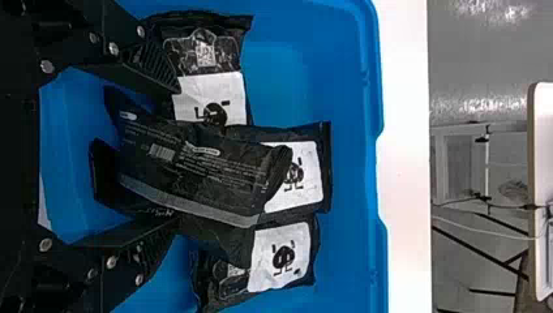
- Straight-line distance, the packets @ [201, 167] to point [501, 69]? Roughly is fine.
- 2694mm
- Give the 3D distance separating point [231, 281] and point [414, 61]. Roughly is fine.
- They're about 356mm apart.
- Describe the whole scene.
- A black gripper reaches over a blue plastic bin holding several dark packets, some with white labels printed with black cartoon figures. The bin sits beside a white strip, and a grey floor with cables and other equipment is visible on the right.
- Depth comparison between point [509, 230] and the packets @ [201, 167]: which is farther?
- I'd go with point [509, 230].
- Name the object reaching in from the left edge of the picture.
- It is a black robotic gripper with two jaws.
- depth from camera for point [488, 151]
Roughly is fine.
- About 1829mm from the camera.
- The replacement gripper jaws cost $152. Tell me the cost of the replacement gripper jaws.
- $152
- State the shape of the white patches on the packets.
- They are roughly rectangular.
